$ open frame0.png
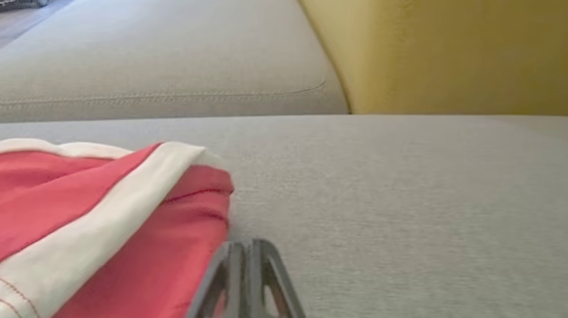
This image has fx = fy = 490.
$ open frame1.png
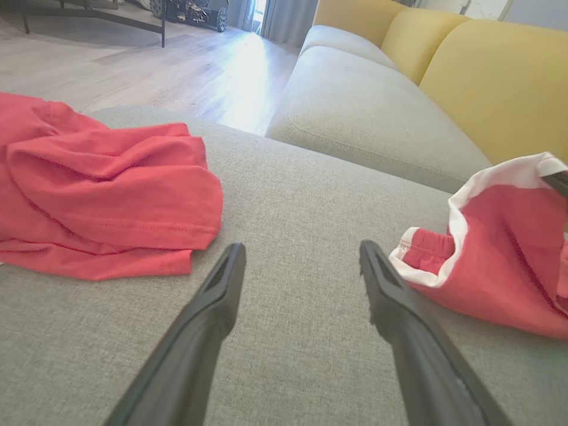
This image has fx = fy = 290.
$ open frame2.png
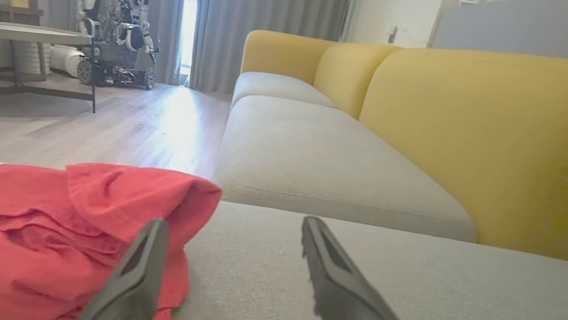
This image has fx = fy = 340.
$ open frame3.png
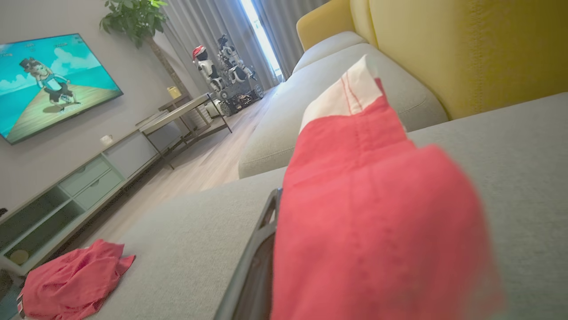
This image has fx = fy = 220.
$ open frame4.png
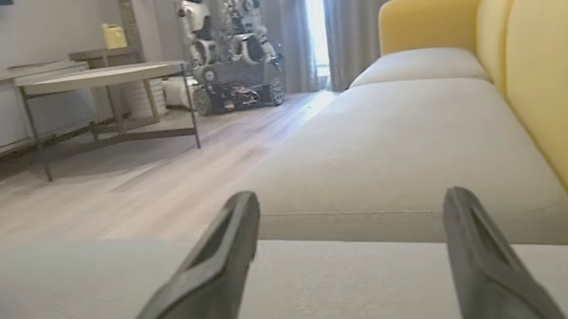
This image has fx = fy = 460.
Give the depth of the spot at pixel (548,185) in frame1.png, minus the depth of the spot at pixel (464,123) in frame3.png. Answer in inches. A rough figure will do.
-4
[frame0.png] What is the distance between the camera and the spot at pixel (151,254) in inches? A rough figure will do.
8
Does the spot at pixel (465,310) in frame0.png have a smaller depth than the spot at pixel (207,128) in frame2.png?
Yes.
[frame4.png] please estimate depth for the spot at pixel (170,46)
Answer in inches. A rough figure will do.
167
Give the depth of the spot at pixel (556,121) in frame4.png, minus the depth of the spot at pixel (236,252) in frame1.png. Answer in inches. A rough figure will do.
26
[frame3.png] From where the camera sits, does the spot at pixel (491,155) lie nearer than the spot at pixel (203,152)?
Yes.
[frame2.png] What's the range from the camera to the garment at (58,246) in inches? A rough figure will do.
8
